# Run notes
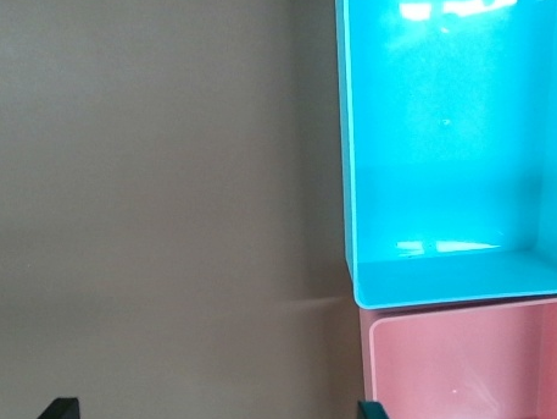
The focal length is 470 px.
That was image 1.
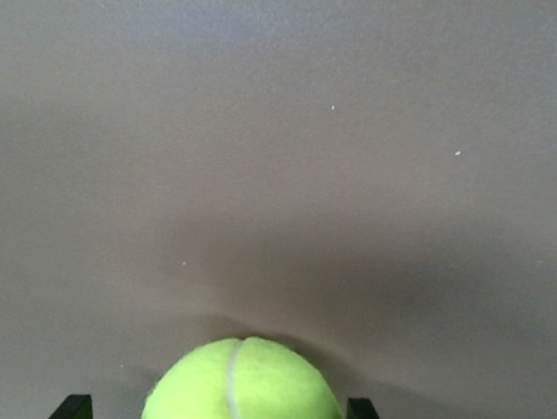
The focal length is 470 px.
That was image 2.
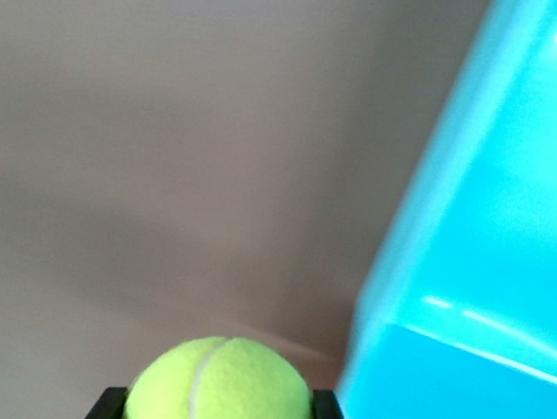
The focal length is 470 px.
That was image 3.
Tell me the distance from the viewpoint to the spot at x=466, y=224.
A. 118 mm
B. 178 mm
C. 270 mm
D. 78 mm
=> C. 270 mm
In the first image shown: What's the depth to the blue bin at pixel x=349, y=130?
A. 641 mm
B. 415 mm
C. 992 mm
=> B. 415 mm
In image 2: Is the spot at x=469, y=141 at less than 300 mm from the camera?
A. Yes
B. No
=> A. Yes
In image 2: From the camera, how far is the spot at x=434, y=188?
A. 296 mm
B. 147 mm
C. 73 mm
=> B. 147 mm
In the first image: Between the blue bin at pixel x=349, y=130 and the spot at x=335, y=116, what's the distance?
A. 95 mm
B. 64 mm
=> A. 95 mm
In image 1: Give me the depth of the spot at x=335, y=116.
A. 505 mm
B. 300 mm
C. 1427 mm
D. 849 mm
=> A. 505 mm
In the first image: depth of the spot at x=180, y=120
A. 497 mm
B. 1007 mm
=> A. 497 mm
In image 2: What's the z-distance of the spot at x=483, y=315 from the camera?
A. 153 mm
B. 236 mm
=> A. 153 mm
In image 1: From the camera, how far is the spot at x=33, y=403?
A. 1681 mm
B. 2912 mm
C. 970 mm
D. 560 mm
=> D. 560 mm
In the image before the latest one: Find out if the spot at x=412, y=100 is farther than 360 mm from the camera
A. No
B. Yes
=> A. No
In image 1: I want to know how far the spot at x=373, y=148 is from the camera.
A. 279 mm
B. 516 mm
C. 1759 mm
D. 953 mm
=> B. 516 mm
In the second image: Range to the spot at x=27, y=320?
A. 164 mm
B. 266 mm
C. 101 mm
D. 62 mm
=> A. 164 mm
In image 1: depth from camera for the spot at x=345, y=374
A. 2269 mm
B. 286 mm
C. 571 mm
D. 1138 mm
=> C. 571 mm
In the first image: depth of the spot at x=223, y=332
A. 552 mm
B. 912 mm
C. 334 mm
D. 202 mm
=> A. 552 mm
